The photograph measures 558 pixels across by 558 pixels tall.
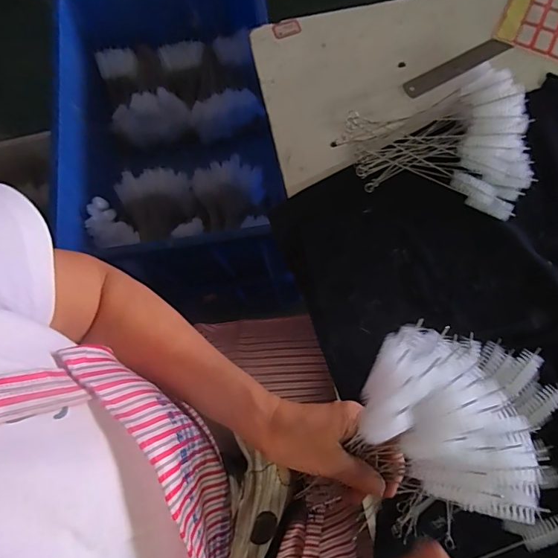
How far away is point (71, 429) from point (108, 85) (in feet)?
3.38

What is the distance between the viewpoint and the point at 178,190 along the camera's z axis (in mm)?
900

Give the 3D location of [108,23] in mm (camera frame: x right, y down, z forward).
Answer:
(-367, -556, 1012)

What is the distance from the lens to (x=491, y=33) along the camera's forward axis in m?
0.57

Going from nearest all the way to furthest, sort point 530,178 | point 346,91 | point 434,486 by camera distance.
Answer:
point 434,486, point 530,178, point 346,91

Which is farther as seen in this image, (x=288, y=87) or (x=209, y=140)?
(x=209, y=140)

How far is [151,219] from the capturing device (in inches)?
36.78

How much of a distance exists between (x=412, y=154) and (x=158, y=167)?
54.7 centimetres

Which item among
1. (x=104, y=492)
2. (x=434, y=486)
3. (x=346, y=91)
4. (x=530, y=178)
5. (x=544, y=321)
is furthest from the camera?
(x=346, y=91)

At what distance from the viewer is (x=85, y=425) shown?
0.23 m

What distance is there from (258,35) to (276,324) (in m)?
0.39

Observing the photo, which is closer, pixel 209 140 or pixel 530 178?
pixel 530 178

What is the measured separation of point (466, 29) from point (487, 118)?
0.20m

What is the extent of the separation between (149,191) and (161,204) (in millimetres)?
35

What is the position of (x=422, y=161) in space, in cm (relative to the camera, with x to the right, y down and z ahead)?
(17.1, -13.7, 49.7)

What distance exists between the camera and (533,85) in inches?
21.11

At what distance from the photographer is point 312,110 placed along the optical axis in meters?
0.56

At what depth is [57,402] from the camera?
22.2cm

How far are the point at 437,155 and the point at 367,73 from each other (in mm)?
157

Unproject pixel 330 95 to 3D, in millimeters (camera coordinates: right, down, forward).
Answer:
(69, -234, 559)

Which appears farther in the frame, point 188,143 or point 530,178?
point 188,143

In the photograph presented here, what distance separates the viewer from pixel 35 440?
0.20m

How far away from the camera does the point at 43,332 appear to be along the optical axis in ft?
0.80
